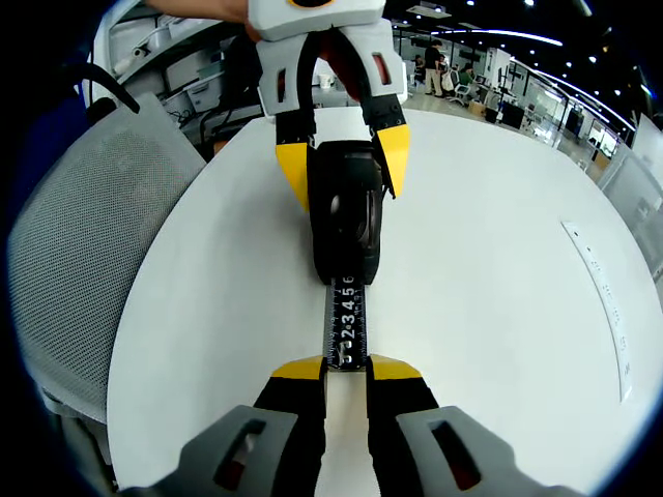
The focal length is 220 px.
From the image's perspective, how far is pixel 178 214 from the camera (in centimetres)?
23.4

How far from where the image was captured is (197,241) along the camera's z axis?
0.200 meters

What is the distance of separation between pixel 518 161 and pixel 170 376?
2.001 feet

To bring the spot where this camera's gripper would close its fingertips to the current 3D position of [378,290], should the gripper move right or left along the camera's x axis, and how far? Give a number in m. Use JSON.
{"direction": "right", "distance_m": 0.024}

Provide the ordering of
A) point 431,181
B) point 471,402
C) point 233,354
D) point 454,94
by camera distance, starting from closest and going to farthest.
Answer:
point 471,402, point 233,354, point 431,181, point 454,94

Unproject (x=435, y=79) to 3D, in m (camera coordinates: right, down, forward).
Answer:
(2.212, -4.058, 3.536)

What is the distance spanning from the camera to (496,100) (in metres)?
2.908

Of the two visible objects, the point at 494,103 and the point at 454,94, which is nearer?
the point at 494,103

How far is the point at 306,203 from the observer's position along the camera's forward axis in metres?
0.144

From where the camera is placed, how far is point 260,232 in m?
0.202

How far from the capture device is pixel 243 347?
13.3 cm

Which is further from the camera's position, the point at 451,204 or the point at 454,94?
the point at 454,94

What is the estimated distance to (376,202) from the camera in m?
0.124

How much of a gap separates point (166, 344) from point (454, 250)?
264 mm

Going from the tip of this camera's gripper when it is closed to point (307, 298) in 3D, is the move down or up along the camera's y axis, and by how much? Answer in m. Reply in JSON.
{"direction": "up", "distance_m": 0.029}

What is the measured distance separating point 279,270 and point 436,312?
0.412 ft

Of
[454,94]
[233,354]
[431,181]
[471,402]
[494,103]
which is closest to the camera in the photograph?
[471,402]

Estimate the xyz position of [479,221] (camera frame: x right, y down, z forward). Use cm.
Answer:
(14.9, -3.5, 20.1)

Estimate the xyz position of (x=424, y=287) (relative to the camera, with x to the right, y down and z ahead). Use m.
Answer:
(0.064, 0.025, 0.158)

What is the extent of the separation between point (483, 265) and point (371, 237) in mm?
116

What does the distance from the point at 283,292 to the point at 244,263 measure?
0.048 meters

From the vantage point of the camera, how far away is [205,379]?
0.116 meters

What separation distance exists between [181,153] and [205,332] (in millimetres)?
328

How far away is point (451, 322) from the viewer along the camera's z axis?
0.454 ft

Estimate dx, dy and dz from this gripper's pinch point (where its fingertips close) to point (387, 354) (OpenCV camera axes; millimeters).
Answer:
(27, 3, 3)

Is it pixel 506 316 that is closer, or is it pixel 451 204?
pixel 506 316

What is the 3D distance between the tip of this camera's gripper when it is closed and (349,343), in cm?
1.4
